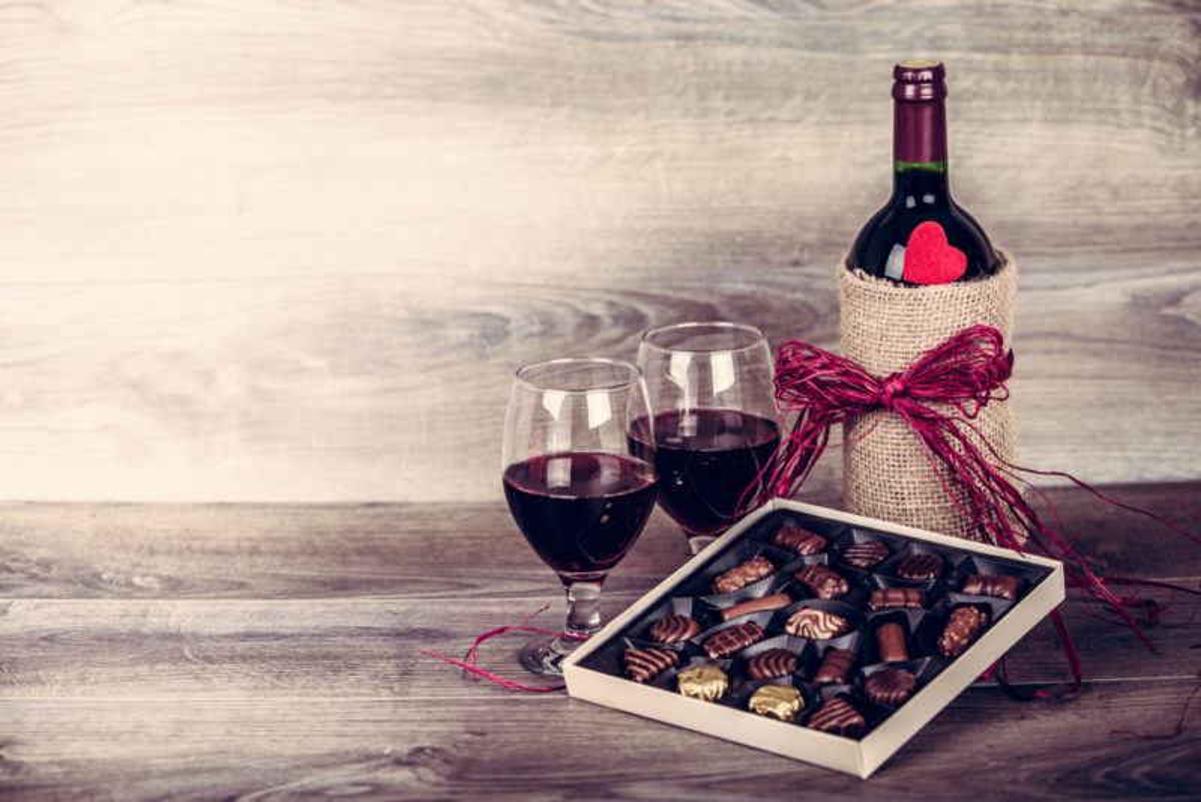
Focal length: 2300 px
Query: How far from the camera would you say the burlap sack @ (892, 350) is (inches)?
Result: About 50.8in
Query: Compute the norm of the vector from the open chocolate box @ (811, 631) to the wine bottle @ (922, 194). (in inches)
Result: About 10.1in
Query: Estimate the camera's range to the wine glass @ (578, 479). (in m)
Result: About 1.226m
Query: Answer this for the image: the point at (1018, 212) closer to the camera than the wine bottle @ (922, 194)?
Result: No
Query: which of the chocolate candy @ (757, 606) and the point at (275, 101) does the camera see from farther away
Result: The point at (275, 101)
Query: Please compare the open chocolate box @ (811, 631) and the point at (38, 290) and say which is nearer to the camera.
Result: The open chocolate box @ (811, 631)
